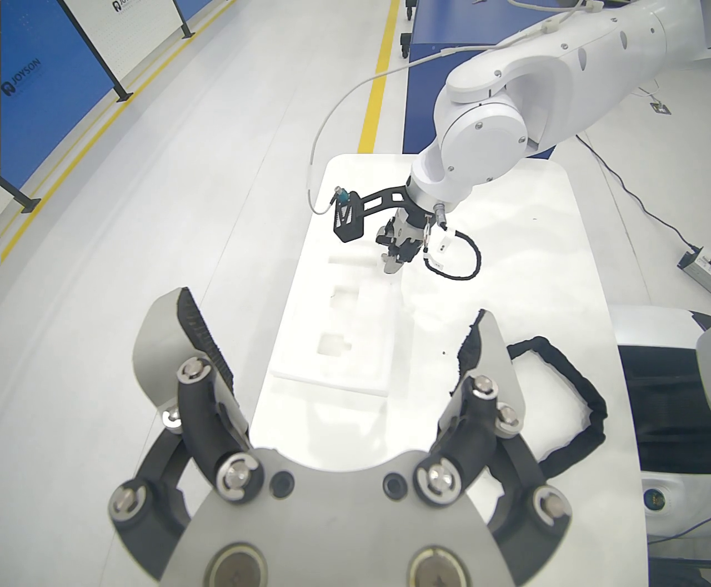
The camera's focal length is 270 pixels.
- direct distance the foam block near x=339, y=333–pixel x=594, y=483 (centimetres): 42.7
- pixel x=216, y=284 distance from pixel x=585, y=213 (centimetres): 190.6
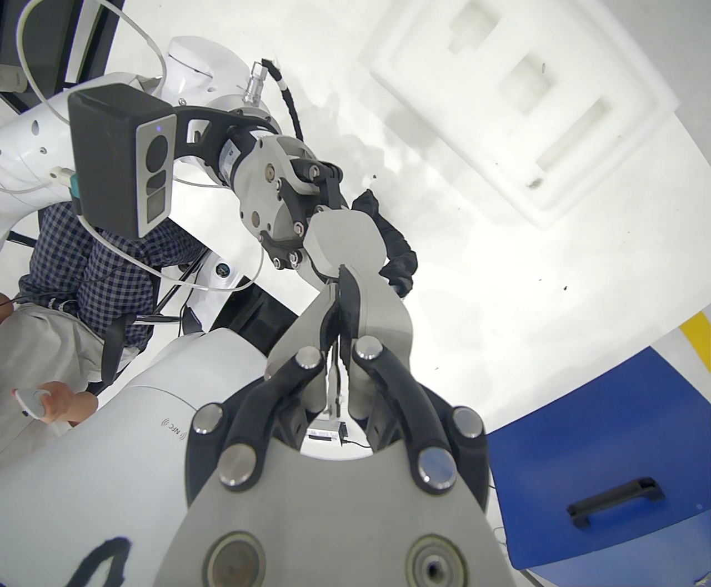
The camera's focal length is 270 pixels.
- direct distance pixel x=585, y=195–the white rounded casing near x=174, y=428 (centimetres): 65.7
- pixel x=576, y=145 distance from pixel x=243, y=323 (centimetres): 96.6
